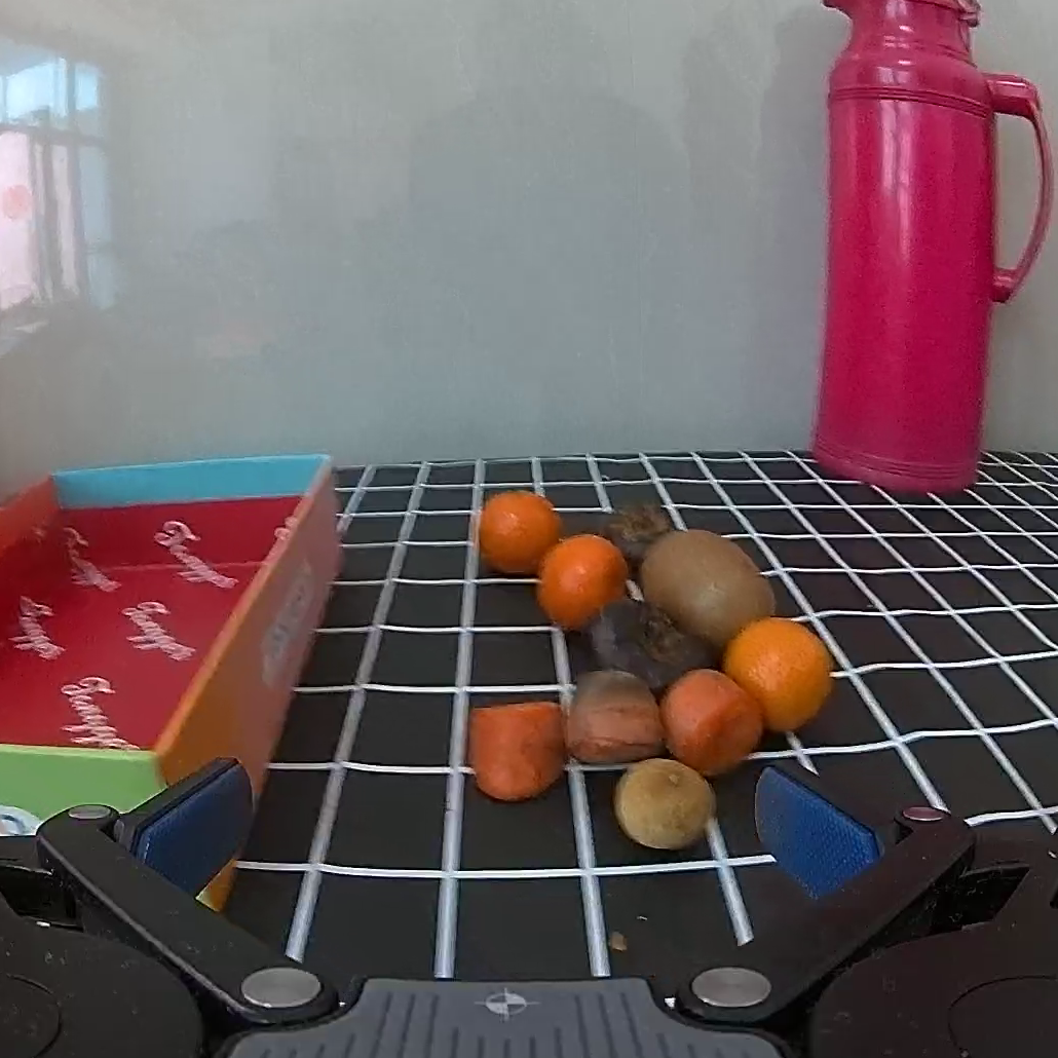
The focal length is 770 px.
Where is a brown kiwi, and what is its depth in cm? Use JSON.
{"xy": [704, 579], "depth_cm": 28.8}
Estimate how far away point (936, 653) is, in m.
0.302
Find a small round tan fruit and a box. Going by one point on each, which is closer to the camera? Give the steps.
Small round tan fruit: at (664, 802), depth ≈ 20.7 cm
Box: at (116, 631), depth ≈ 33.0 cm
Compare the depths: 20.7 < 33.0
Answer: small round tan fruit
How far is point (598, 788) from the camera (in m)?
0.241
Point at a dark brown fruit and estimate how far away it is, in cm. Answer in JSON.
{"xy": [636, 640], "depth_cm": 27.0}
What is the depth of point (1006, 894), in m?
0.075
